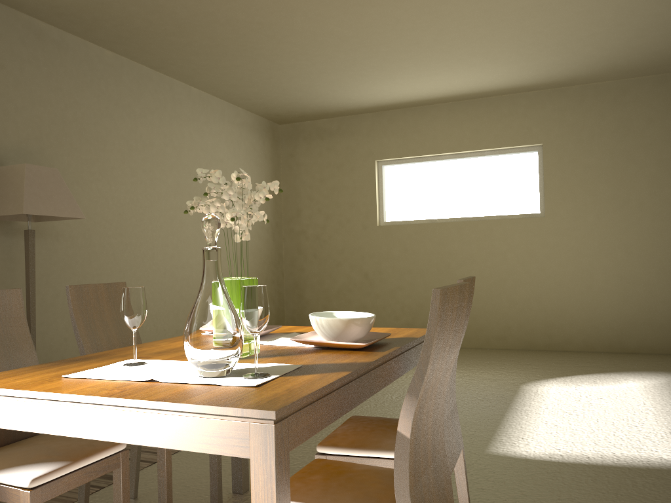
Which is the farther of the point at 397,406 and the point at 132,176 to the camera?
the point at 132,176

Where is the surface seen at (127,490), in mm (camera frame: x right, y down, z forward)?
(-734, 845, 2050)

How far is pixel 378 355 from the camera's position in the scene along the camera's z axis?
179cm

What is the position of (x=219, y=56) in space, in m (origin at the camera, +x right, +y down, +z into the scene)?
(-1.06, -1.78, 5.32)

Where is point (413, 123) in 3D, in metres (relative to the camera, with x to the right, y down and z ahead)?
(0.97, -1.60, 7.27)

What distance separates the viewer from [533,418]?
3878 millimetres

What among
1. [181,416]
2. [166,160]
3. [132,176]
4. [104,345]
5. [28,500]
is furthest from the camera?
[166,160]

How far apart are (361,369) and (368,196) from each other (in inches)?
236

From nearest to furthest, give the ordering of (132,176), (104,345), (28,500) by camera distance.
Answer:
(28,500)
(104,345)
(132,176)

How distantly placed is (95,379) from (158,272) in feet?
13.8

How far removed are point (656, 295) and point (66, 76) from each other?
610cm

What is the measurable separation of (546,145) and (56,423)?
632cm

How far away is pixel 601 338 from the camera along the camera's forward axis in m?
6.42

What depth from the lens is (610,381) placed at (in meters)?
4.96

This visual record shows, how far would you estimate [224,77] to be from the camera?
233 inches

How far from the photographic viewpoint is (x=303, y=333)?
2.43 meters

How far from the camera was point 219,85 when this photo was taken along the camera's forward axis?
6170mm

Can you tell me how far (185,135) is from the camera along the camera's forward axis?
605 centimetres

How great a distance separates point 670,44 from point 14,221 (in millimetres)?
5762

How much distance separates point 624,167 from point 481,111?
1.70 meters

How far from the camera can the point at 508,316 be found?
22.3 feet

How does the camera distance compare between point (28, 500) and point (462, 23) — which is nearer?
point (28, 500)

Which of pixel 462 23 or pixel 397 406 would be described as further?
pixel 462 23
